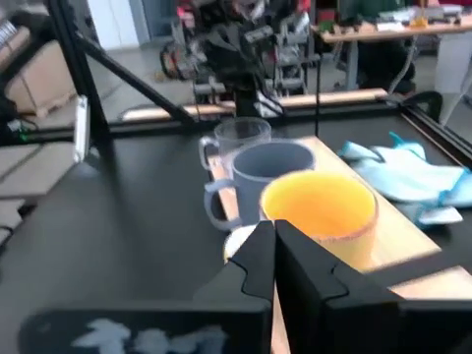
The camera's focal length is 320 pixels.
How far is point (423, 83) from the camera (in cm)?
326.7
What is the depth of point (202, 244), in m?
0.420
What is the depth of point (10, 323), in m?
0.341
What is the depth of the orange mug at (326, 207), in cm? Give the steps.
Physical size ≈ 8.4 cm
Opposite edges: (277, 179), (375, 235)
Size in the image = sqrt((375 - 277)^2 + (235 - 179)^2) = 113 px
Distance = focal length * physical size / size in the image = 320 * 8.4 / 113 = 23.8 cm
